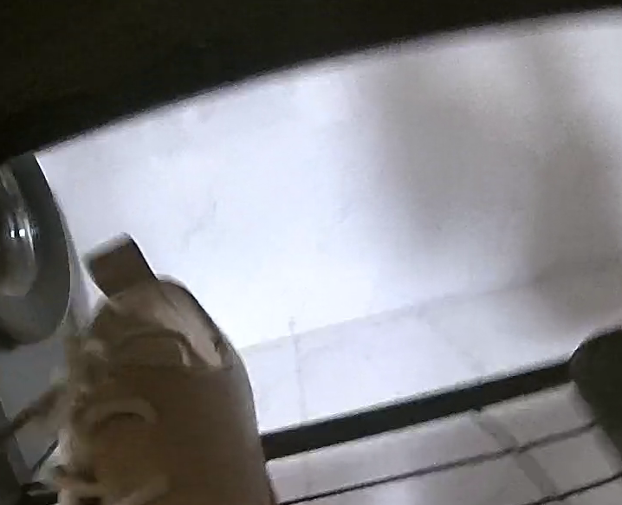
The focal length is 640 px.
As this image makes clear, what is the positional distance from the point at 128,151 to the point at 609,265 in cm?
116.4

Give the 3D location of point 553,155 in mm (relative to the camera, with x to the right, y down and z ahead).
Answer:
(585, -247, 1465)

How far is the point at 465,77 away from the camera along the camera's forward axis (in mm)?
1446

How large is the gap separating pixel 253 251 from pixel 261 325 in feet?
0.57

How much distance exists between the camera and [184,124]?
4.758ft

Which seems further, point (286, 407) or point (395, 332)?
point (395, 332)

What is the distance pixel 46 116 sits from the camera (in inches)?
10.66

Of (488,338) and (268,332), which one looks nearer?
(488,338)

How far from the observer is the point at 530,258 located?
1.50 metres

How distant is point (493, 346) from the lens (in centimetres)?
115.3

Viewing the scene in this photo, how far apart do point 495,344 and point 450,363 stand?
4.29 inches

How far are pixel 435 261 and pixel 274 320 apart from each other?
405 mm

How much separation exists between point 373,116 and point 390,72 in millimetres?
112

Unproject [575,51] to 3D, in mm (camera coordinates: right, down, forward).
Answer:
(656, -504, 1434)

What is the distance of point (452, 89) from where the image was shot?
1449 millimetres

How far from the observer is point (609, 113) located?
144.7 centimetres

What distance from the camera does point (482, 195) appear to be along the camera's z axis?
4.860 feet

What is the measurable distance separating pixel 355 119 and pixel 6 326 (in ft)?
2.86

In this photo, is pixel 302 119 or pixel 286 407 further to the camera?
pixel 302 119

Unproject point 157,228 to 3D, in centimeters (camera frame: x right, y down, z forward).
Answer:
(-35.2, -6.0, 146.9)

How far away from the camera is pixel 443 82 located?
1.45 metres
